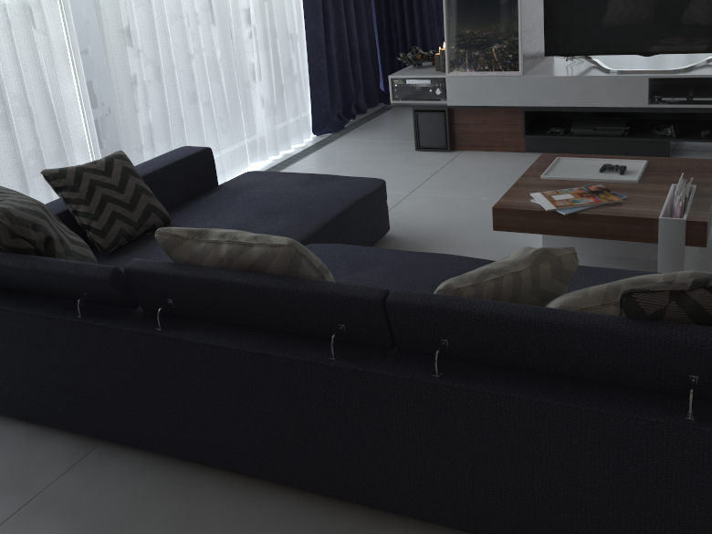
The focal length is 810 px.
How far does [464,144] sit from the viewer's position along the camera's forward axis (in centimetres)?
528

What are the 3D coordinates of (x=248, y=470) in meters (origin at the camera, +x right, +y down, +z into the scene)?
(-0.30, 0.56, 2.29)

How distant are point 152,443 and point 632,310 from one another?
1.45 m

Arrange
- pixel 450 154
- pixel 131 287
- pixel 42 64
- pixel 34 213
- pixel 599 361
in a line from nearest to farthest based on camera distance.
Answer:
pixel 599 361
pixel 131 287
pixel 34 213
pixel 42 64
pixel 450 154

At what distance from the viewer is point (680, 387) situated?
171cm

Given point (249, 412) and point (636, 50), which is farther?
point (636, 50)

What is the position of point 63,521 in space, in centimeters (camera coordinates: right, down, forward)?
(-79, 69, 225)

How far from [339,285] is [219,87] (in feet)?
10.6

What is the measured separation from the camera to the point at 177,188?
3782mm

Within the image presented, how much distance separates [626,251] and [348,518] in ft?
6.25

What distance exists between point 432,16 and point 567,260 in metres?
4.94

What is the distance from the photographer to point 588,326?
1.73 metres

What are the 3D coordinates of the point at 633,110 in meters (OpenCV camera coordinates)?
(1.62, -0.91, 4.65)

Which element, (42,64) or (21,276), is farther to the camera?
(42,64)

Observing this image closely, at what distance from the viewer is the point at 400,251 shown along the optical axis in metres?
3.01

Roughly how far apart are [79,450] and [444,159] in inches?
127

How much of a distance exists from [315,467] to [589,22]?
3.61m

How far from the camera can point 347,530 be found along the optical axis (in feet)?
6.92

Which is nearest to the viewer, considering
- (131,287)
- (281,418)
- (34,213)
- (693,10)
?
(281,418)

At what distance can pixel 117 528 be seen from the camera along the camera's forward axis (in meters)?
2.21

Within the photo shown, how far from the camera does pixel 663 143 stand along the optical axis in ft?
15.4

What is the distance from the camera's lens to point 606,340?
171cm

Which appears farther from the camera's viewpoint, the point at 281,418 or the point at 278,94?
the point at 278,94
